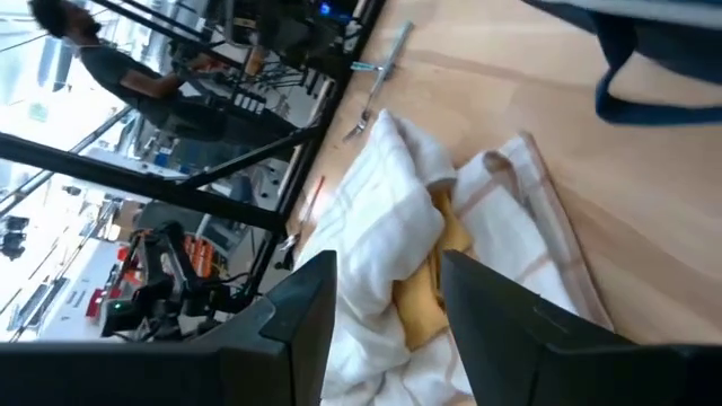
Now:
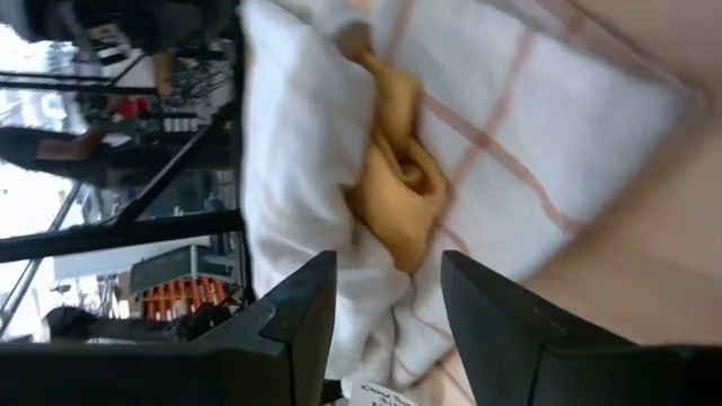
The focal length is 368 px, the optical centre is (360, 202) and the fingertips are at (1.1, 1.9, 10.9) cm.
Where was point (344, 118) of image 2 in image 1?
[417, 242]
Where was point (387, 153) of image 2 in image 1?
[432, 271]
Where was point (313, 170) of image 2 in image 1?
[383, 266]
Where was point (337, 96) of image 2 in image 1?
[419, 228]
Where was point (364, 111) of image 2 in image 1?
[431, 242]
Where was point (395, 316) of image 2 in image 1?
[385, 375]
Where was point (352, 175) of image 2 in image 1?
[405, 276]
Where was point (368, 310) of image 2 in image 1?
[376, 365]
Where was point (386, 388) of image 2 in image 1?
out of view
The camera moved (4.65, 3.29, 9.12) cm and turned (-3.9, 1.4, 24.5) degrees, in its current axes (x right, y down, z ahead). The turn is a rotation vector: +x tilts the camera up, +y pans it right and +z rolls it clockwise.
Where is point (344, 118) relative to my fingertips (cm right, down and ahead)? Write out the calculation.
Match in image 1: (417, 242)
Lens distortion: small
Without the rotation = (417, 242) rotated by (3.9, -1.4, -24.5) degrees = (414, 192)
Disparity in y = 192 - 118 = 74 px
Pixels from centre = 192 - 202 = -10 px
Depth = (focal length * move down - pixels from centre * move ahead) / disparity = (368 * 3.29 - (-10) * 9.12) / 74 = (1210.72 - (-91.2)) / 74 = 1301.92 / 74 = 17.6 cm
Right of the camera = (x - centre x) * depth / focal length = (344 - 360) * 17.6 / 368 = -0.8 cm
Down from the camera = (y - centre y) * depth / focal length = (118 - 202) * 17.6 / 368 = -4.0 cm
Offset = (right, down, depth) - fingertips = (-0.8, -4.0, 17.6) - (1.1, 1.9, 10.9) = (-1.9, -5.9, 6.7) cm
If I closed now, would that point be between the fingertips? no
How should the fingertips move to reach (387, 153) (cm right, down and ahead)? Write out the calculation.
Match in image 1: (432, 271)
Lens distortion: small
Without the rotation = (432, 271) rotated by (3.9, -1.4, -24.5) degrees = (439, 212)
Disparity in y = 212 - 153 = 59 px
Pixels from centre = 212 - 202 = 10 px
Depth = (focal length * move down - pixels from centre * move ahead) / disparity = (368 * 3.29 - 10 * 9.12) / 59 = (1210.72 - 91.2) / 59 = 1119.52 / 59 = 19.0 cm
Right of the camera = (x - centre x) * depth / focal length = (387 - 360) * 19.0 / 368 = 1.4 cm
Down from the camera = (y - centre y) * depth / focal length = (153 - 202) * 19.0 / 368 = -2.5 cm
Offset = (right, down, depth) - fingertips = (1.4, -2.5, 19.0) - (1.1, 1.9, 10.9) = (0.3, -4.4, 8.1) cm
If I closed now, would that point be between the fingertips? no
